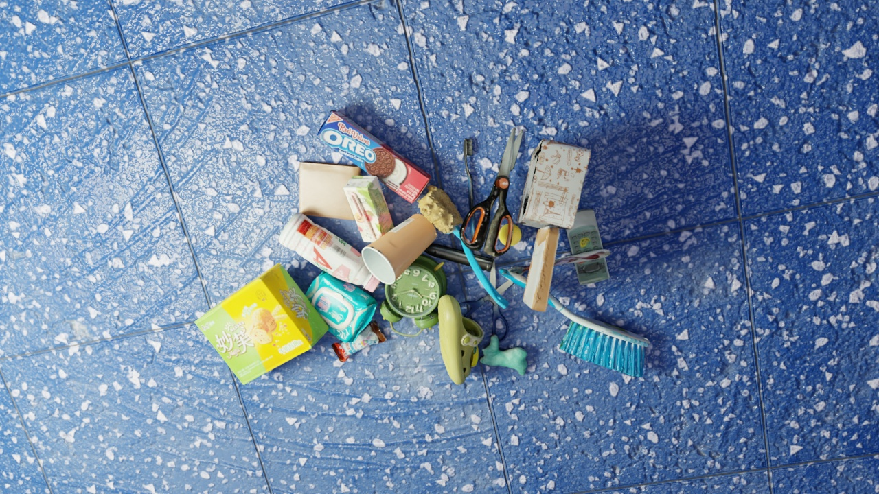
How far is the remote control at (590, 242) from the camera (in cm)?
112.7
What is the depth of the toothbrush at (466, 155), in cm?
112.6
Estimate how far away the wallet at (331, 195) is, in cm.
114.9
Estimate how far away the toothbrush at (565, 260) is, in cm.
112.4
